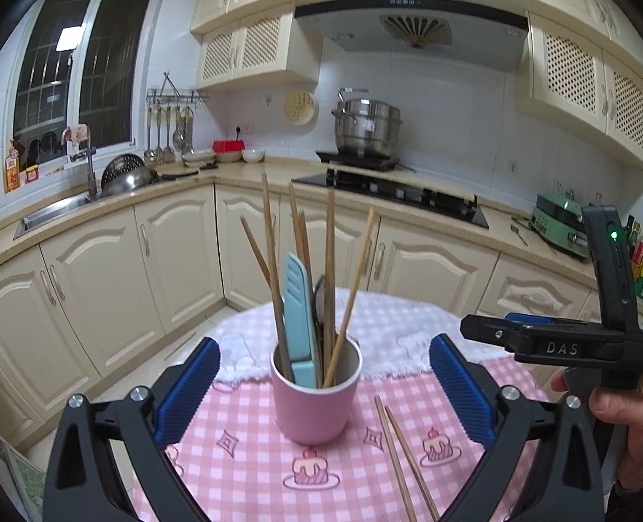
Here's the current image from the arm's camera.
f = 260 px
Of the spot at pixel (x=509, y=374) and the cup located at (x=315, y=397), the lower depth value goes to the cup located at (x=315, y=397).
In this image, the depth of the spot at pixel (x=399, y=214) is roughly 78 cm.
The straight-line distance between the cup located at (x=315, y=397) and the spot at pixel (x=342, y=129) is 103 cm.
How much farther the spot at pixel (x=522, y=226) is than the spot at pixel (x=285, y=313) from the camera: 63 cm.
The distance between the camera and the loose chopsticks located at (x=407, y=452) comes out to 22 cm.
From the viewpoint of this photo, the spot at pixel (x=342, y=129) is 97 cm away.
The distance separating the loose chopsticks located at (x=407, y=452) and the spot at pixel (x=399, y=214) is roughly 68 cm.
